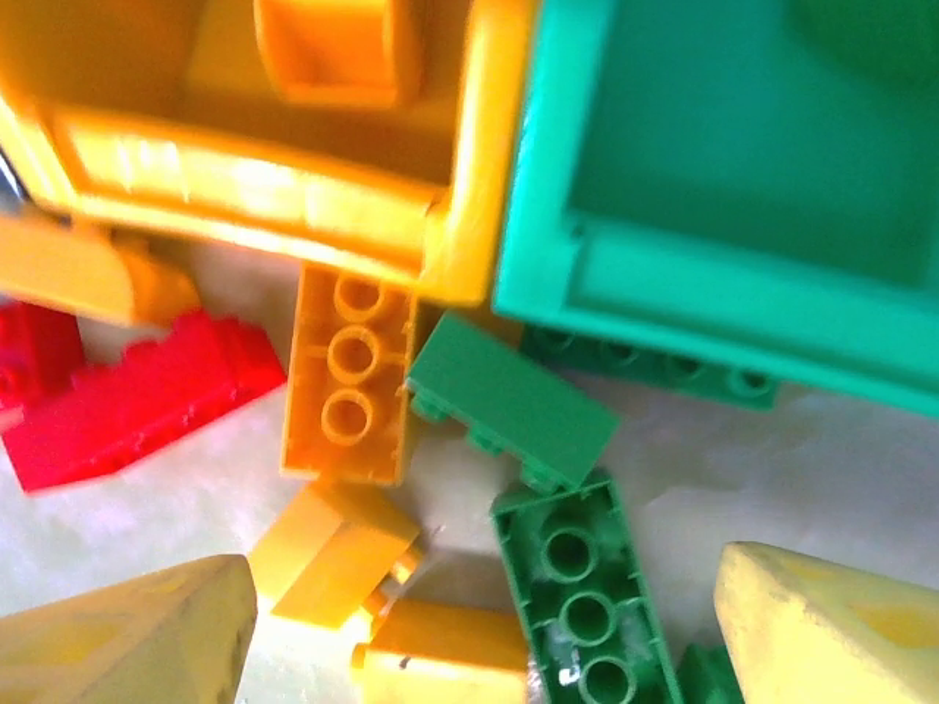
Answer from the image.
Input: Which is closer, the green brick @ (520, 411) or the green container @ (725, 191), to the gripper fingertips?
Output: The green brick.
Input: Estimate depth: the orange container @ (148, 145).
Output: 12.9 centimetres.
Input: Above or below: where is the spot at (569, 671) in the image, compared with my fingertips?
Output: Below.
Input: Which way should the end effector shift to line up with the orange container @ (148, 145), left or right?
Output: Left.
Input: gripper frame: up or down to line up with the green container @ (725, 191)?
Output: Up.
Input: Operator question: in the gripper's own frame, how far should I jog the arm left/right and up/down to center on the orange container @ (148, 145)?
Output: Left 7.6 centimetres; up 6.1 centimetres.
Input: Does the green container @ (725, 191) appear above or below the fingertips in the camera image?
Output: Above.
